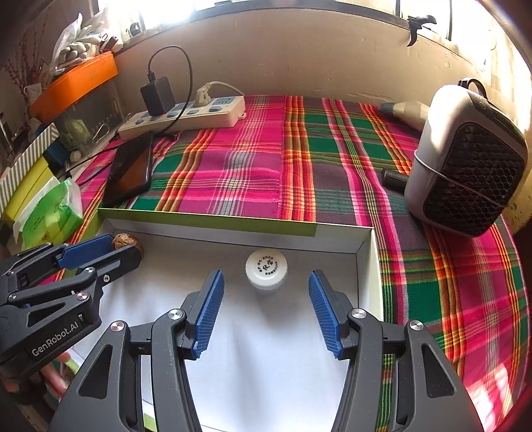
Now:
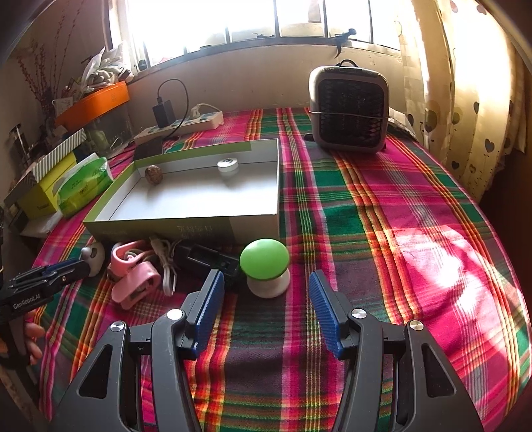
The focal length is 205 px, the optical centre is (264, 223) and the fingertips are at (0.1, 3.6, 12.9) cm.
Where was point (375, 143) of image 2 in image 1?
[482, 233]
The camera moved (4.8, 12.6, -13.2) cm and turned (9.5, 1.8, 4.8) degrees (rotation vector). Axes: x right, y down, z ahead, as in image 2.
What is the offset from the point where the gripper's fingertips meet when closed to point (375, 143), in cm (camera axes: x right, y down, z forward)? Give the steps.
Same point in image 1: (482, 233)
Lens distortion: too large to triangulate
Depth ≈ 24.9 cm
Right of the camera ≈ 16.1 cm
Down from the camera ≈ -11.6 cm
From the fingertips = (right, down, depth) − fingertips = (16.1, -11.6, 24.9) − (0.1, 3.6, 12.9) = (16.0, -15.2, 12.0) cm
Would the fingertips close on that exact spot? no
